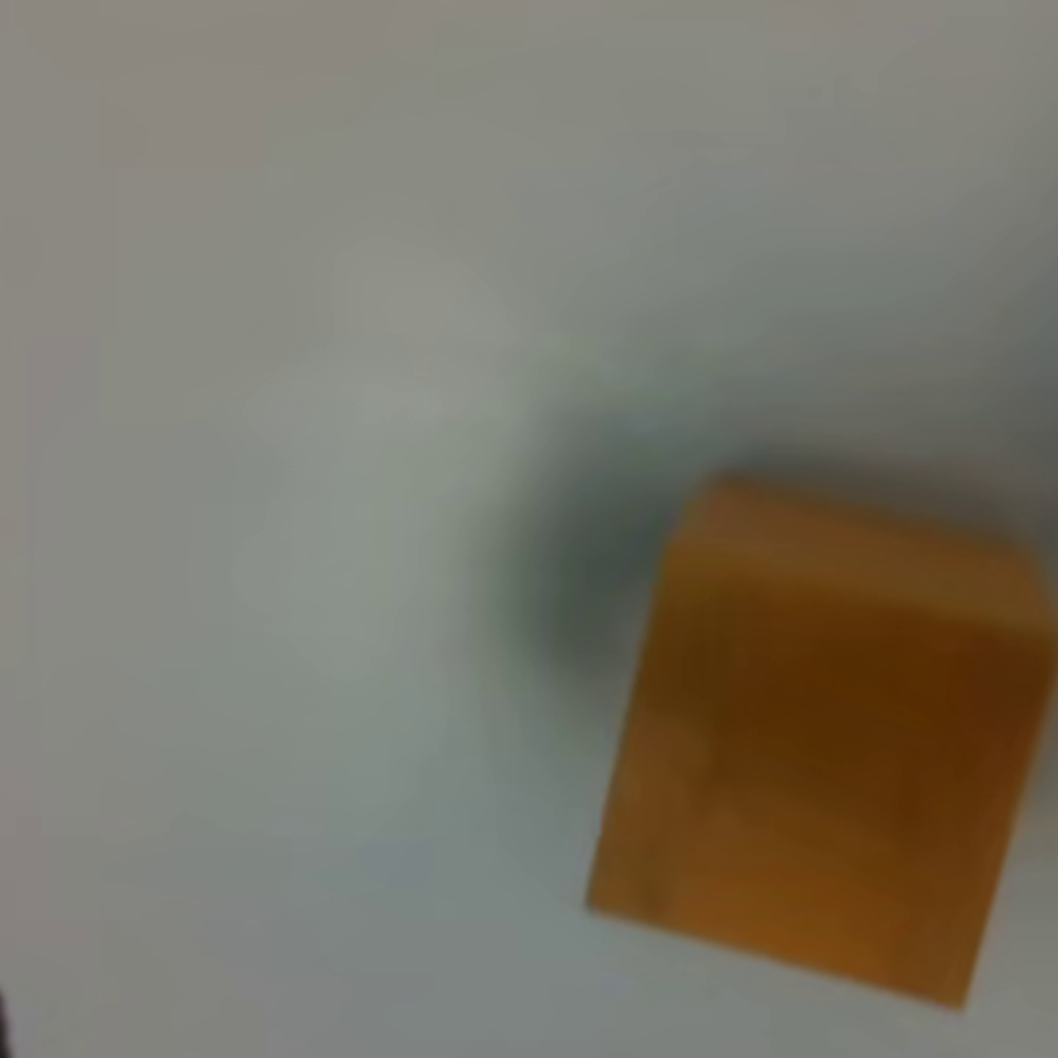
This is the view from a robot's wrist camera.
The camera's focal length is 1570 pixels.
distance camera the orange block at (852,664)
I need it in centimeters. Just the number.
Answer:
14.9
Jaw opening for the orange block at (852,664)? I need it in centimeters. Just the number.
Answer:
3.7
